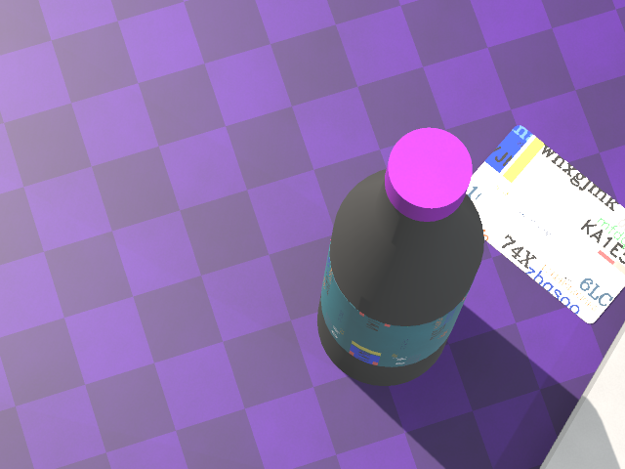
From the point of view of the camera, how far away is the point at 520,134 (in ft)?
3.446

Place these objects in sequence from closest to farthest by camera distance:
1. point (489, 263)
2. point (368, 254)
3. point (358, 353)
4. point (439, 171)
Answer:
1. point (439, 171)
2. point (368, 254)
3. point (358, 353)
4. point (489, 263)

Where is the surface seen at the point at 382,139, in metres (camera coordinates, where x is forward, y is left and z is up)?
(1.048, -0.032, 0.044)

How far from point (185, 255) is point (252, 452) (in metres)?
0.096

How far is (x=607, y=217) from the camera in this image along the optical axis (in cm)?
104.1

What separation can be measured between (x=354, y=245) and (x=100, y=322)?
0.617ft

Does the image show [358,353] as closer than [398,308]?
No

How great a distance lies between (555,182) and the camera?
3.428 ft

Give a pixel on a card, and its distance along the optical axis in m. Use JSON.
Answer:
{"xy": [552, 223], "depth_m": 1.039}

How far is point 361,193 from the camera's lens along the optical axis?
876 mm

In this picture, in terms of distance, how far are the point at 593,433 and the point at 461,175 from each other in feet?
0.784

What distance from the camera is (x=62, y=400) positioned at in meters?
1.008

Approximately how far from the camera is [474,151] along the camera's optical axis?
1048 millimetres

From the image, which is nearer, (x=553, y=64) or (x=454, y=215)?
(x=454, y=215)

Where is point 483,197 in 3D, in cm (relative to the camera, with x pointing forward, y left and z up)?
(104.1, -7.9, 1.7)

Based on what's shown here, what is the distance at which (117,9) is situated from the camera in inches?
41.72

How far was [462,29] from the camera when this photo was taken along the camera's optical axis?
1.064m

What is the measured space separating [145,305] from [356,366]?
0.336 ft
